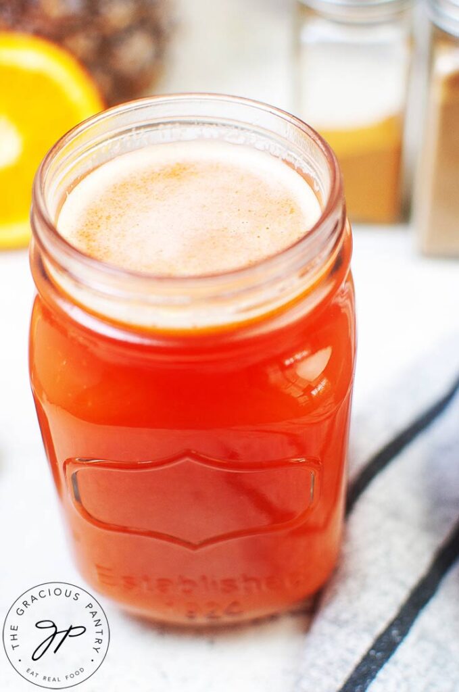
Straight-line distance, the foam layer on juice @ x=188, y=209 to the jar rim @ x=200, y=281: 5 centimeters.
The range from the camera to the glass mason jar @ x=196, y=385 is 31 centimeters.
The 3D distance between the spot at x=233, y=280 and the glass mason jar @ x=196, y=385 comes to 3 centimeters.
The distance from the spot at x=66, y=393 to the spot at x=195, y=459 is 3 centimeters.
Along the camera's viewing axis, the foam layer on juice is 34 centimeters out.
